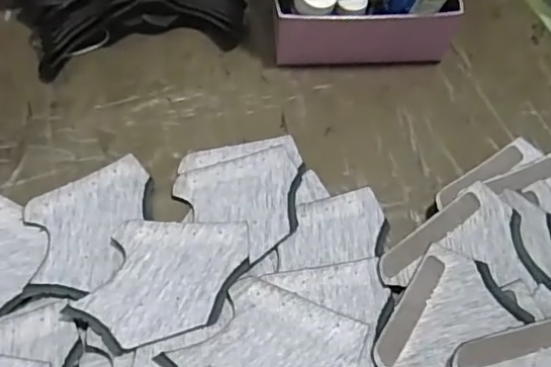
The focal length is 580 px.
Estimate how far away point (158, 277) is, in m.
0.44
